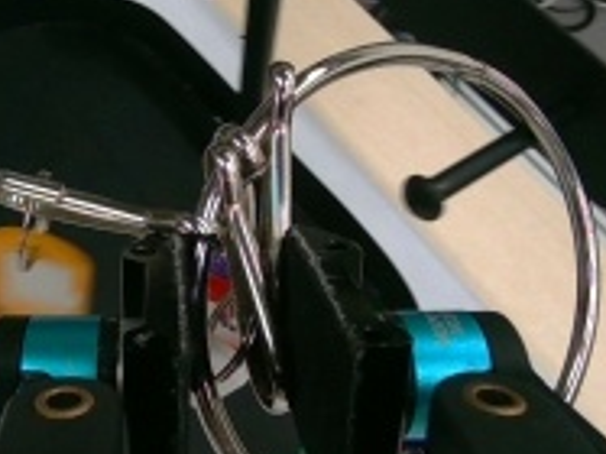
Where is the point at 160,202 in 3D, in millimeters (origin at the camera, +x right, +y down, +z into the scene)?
(-68, -12, 330)

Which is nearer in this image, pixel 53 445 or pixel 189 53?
pixel 53 445

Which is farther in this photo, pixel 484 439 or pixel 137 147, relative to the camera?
pixel 137 147

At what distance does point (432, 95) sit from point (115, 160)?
0.592 ft

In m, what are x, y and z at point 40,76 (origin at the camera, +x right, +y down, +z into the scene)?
(-0.137, -0.079, 0.353)

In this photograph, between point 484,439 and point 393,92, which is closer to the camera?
point 484,439

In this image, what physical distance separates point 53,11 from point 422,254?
22.5 centimetres

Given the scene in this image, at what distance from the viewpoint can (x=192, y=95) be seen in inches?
13.91

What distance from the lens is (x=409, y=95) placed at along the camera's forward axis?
1.338ft

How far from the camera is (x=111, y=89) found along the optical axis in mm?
356

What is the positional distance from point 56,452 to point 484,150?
0.090m

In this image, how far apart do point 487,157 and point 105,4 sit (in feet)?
0.926

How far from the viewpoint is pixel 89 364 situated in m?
0.077

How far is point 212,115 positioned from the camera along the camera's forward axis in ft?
1.143

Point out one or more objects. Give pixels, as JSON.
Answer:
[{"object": "large metal key ring", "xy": [591, 251]}, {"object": "orange tag", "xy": [34, 270]}]

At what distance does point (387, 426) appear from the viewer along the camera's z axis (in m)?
0.077

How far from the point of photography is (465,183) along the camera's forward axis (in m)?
0.124

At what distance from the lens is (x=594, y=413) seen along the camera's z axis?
1.126 ft
